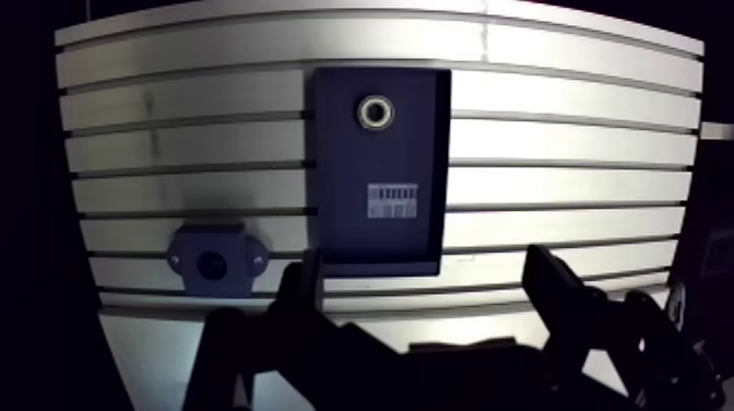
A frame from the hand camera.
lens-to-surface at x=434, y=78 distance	38.7 centimeters
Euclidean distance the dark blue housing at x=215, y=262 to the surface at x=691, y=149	62.0 centimeters
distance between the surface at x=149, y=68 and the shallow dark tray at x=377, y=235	30.0 centimeters
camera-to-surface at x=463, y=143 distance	41.6 centimeters
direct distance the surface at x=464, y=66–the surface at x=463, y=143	8.0 centimeters
